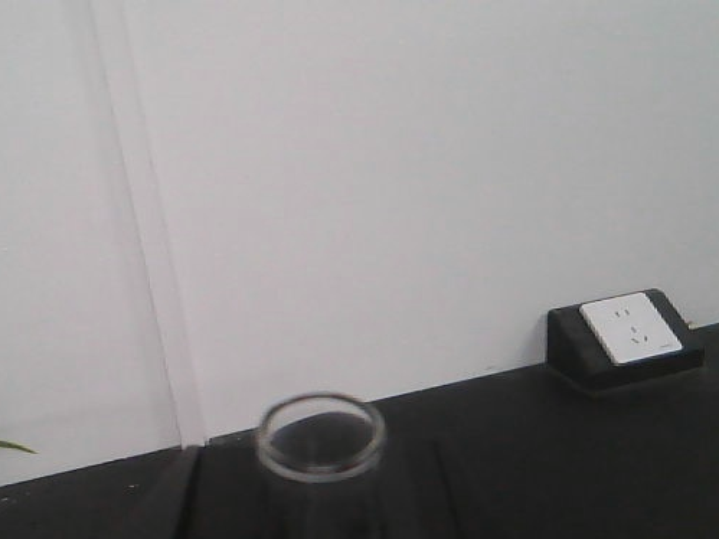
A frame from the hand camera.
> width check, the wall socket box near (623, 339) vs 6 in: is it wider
nope
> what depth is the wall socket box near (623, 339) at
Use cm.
81.5 cm
